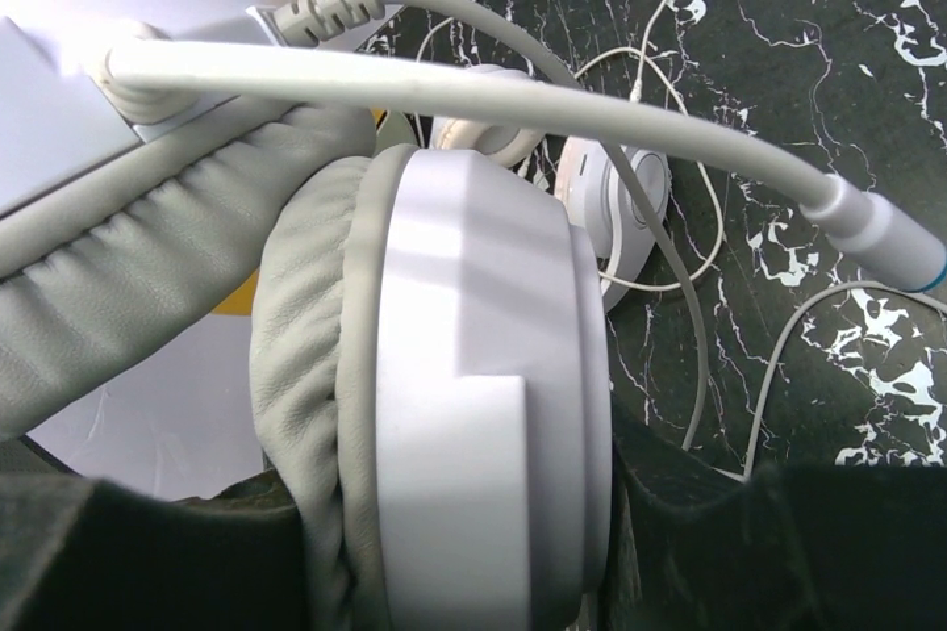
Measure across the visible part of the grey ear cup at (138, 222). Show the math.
Real span ≈ 2.9 cm
Edge pixels: (104, 166), (198, 318)
Span in the image = √((198 − 104)² + (318 − 166)²) = 179 px
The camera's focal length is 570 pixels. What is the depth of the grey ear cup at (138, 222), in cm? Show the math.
Distance = focal length × real span ÷ span in the image = 570 × 2.9 ÷ 179 = 9.2 cm
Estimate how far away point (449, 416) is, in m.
0.08
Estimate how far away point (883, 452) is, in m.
0.29
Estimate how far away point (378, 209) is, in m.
0.09
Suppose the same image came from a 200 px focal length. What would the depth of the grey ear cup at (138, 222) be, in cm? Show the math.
Distance = focal length × real span ÷ span in the image = 200 × 2.9 ÷ 179 = 3.2 cm
